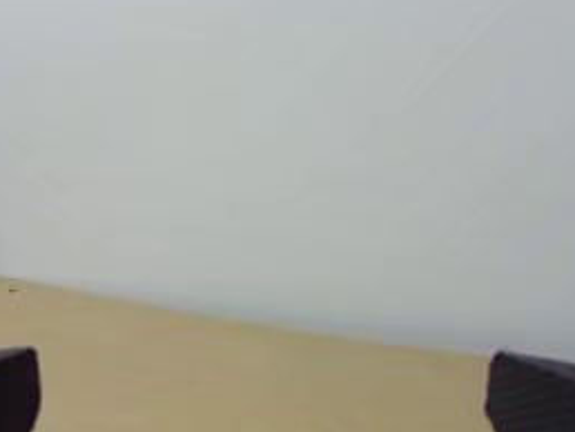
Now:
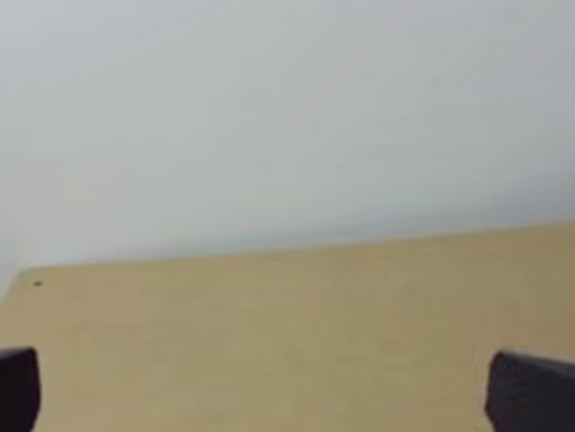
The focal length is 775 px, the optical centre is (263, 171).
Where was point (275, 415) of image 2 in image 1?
out of view
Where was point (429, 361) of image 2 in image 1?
out of view
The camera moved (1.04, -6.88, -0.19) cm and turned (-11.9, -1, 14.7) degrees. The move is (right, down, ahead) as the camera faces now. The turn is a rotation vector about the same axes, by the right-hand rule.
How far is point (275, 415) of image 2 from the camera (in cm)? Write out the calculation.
Same point in image 1: out of view, so can't triangulate
Depth: about 40.9 cm
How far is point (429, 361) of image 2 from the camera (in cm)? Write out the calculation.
Same point in image 1: out of view, so can't triangulate
Depth: about 43.3 cm
